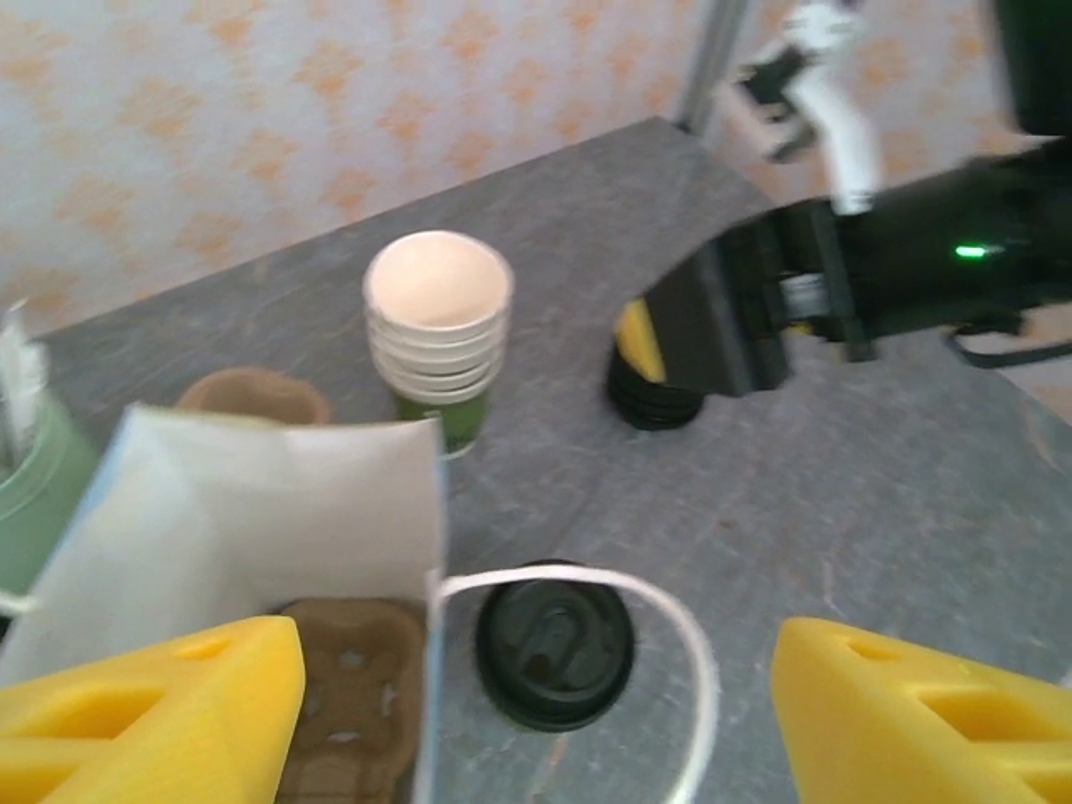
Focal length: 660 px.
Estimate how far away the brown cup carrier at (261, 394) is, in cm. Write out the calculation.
Real size ≈ 9.3 cm
Opposite edges: (195, 384), (327, 404)
Size in pixels = √((327 - 195)² + (404 - 384)²) = 134 px
Distance = focal length · real size / size in pixels = 660 · 9.3 / 134 = 45.8 cm
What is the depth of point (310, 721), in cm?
40.6
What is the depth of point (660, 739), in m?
0.431
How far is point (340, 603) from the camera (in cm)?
41.8
